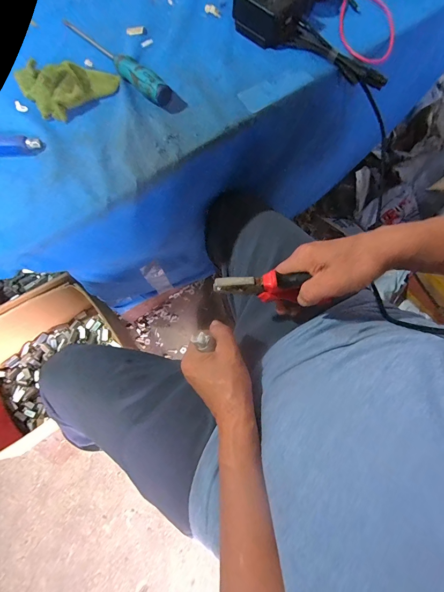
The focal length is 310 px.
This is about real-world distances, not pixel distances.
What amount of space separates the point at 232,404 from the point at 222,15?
1.885 feet

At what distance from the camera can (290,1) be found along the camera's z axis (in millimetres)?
443

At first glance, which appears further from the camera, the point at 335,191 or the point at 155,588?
the point at 335,191

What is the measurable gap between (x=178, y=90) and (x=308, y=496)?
1.674 feet

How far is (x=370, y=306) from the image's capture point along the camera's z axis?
0.40 meters

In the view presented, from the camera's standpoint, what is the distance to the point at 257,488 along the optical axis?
290 millimetres

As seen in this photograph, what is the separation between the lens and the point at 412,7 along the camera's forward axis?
0.56 metres

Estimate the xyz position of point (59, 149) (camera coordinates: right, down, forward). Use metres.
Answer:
(-0.211, -0.190, 0.405)

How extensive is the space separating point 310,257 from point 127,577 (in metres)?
0.93

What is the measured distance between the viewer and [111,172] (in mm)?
394

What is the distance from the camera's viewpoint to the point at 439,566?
168 mm

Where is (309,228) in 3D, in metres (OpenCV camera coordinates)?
(0.297, -0.230, 1.058)

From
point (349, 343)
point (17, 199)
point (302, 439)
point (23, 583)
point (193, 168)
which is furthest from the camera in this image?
point (23, 583)

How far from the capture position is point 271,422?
1.040ft

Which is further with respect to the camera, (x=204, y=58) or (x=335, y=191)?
(x=335, y=191)

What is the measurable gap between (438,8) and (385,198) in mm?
496

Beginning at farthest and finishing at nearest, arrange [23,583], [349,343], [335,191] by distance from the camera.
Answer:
[335,191] > [23,583] > [349,343]

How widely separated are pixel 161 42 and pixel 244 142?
192 millimetres

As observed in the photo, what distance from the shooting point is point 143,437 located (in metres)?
0.40

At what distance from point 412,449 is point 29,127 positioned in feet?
1.79

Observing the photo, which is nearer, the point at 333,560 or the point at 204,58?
the point at 333,560

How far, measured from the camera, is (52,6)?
19.50 inches

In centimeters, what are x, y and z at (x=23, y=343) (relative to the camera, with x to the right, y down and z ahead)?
(-58.0, 14.0, 91.0)
